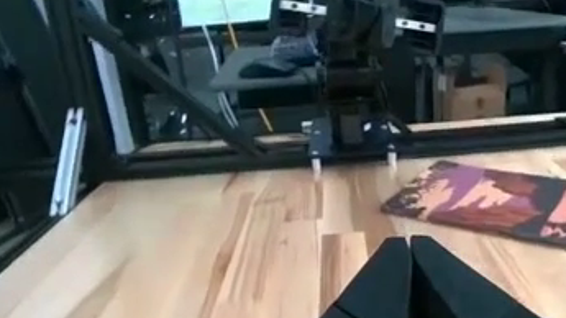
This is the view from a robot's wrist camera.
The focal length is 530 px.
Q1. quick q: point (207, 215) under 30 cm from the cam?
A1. Nope

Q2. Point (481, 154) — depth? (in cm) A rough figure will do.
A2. 72

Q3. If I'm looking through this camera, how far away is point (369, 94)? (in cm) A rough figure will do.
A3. 74

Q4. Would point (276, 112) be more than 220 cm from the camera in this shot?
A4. Nope

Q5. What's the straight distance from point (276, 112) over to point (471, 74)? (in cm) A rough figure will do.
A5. 256

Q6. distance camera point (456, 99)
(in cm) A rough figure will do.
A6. 334

